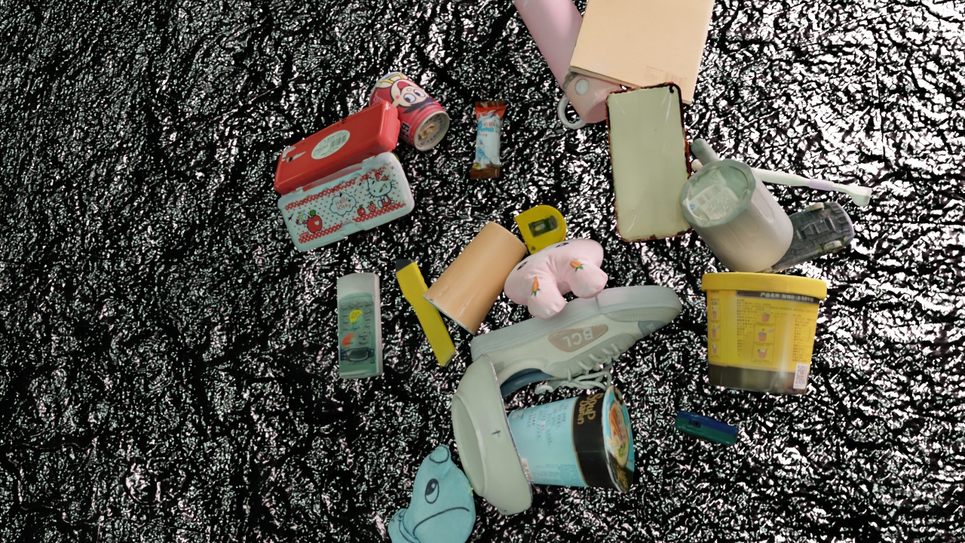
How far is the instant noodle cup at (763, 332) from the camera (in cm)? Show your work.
Edge pixels: (701, 288), (826, 288)
True size ~ 12.8 cm
Size in pixels = 826 - 701 = 125 px
Focal length ~ 690 px
Depth = focal length * true size / size in pixels = 690 * 12.8 / 125 = 70.7 cm
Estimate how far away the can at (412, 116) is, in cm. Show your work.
Edge pixels: (376, 82), (442, 139)
True size ~ 11.4 cm
Size in pixels = sqrt((442 - 376)**2 + (139 - 82)**2) = 87 px
Depth = focal length * true size / size in pixels = 690 * 11.4 / 87 = 90.4 cm
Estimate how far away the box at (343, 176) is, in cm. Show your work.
Edge pixels: (278, 205), (397, 157)
True size ~ 16.6 cm
Size in pixels = sqrt((397 - 278)**2 + (205 - 157)**2) = 128 px
Depth = focal length * true size / size in pixels = 690 * 16.6 / 128 = 89.5 cm
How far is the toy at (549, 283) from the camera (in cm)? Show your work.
Edge pixels: (507, 296), (603, 249)
True size ~ 11.8 cm
Size in pixels = sqrt((603 - 507)**2 + (296 - 249)**2) = 107 px
Depth = focal length * true size / size in pixels = 690 * 11.8 / 107 = 76.1 cm
